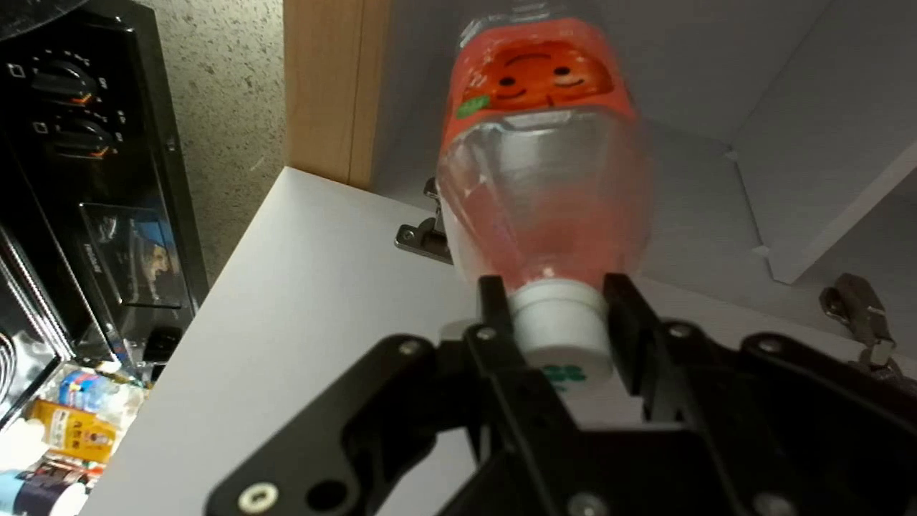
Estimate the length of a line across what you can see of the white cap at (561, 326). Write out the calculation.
Physical size: about 3.4 cm
Opposite edges: (554, 279), (572, 391)
Size in pixels = sqrt((572 - 554)^2 + (391 - 279)^2) = 113 px
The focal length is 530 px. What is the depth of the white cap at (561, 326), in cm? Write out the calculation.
Distance from the camera = focal length * physical size / size in pixels = 530 * 3.4 / 113 = 15.9 cm
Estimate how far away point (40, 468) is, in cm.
109.8
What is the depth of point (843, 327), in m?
0.459
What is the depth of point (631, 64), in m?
0.562
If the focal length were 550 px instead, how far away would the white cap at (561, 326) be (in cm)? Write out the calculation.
Distance from the camera = focal length * physical size / size in pixels = 550 * 3.4 / 113 = 16.5 cm
